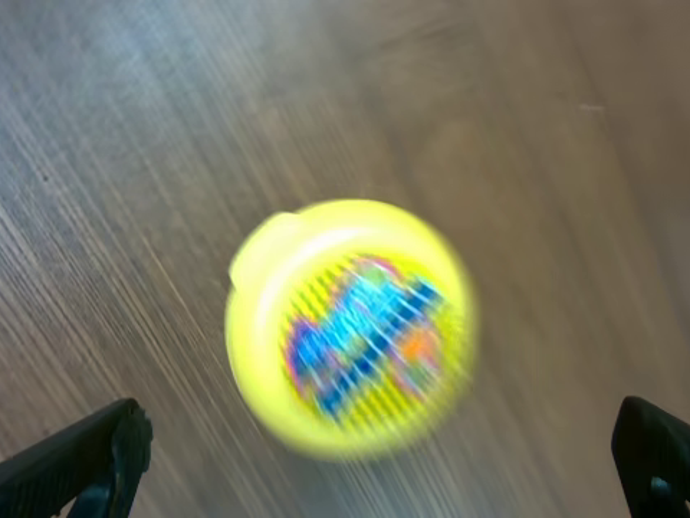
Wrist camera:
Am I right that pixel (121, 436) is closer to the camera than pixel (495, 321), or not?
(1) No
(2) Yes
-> (2)
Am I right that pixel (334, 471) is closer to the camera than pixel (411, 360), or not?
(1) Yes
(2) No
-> (2)
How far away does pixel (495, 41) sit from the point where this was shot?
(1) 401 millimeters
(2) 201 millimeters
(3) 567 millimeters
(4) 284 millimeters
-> (2)
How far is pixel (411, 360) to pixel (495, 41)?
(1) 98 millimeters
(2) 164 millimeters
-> (2)
